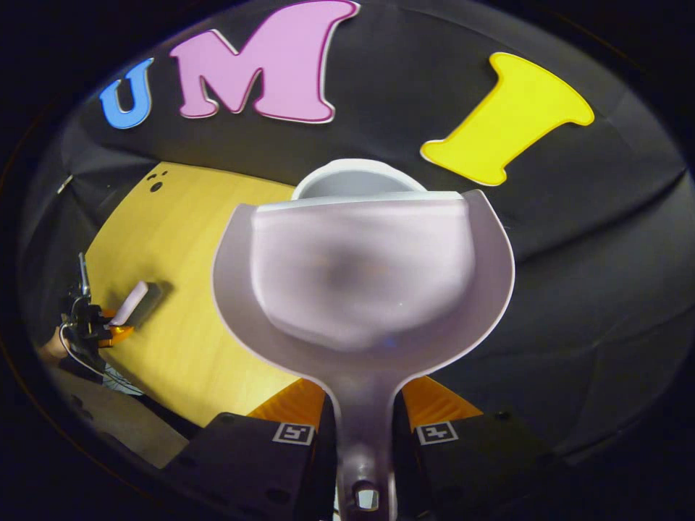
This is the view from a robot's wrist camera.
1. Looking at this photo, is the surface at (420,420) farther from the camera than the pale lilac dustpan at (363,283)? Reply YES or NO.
NO
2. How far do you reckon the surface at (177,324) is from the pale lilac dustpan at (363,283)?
508mm
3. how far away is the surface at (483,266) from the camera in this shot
151mm
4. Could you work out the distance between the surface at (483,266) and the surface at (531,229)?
390mm
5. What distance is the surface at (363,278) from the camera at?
173mm
